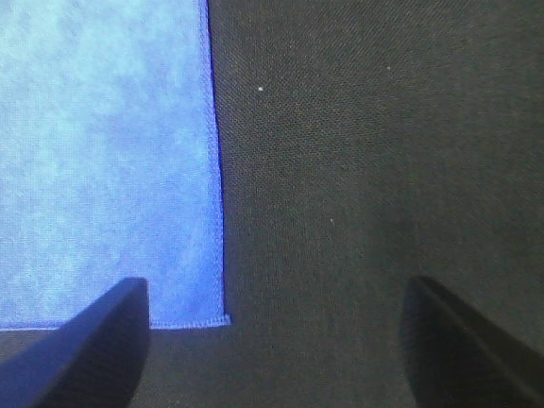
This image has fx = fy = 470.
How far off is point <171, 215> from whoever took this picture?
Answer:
about 30 cm
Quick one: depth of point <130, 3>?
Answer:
about 32 cm
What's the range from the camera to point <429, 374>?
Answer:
about 10 cm
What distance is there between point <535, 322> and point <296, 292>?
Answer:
about 12 cm
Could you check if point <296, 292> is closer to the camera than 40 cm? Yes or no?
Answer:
yes
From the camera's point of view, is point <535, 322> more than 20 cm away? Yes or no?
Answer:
yes
